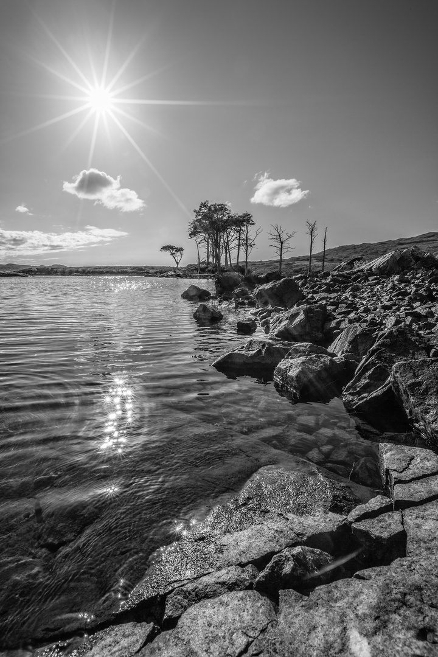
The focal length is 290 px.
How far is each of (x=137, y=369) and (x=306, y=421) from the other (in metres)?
4.89

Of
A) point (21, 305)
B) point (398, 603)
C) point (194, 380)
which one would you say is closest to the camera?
point (398, 603)

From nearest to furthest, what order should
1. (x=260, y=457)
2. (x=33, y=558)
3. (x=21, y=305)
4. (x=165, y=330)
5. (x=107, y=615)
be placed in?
(x=107, y=615), (x=33, y=558), (x=260, y=457), (x=165, y=330), (x=21, y=305)

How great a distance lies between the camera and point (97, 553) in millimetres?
2895

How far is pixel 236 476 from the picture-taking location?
4082 mm

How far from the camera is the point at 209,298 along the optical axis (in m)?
33.0

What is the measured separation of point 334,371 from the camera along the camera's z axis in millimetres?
7180

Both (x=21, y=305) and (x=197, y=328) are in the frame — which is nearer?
(x=197, y=328)

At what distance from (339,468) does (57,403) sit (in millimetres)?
5431

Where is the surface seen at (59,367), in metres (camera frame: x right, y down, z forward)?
(-4.48, 1.08, 8.10)

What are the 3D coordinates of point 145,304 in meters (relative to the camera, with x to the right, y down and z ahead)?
(-6.32, -2.07, 24.91)

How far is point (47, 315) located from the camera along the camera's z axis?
56.2 feet

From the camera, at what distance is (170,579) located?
2.52 meters

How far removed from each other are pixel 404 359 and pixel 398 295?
9.78 metres

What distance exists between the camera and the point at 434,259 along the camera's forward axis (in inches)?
787

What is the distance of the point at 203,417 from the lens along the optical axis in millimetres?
5723

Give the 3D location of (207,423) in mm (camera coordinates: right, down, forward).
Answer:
(-214, 1812, 5496)

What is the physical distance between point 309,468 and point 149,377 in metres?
4.80

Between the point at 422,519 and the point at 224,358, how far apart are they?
6.44m

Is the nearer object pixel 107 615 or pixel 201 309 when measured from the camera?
pixel 107 615

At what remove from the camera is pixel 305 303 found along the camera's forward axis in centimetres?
1775

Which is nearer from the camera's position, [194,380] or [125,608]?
[125,608]

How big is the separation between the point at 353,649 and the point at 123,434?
416cm
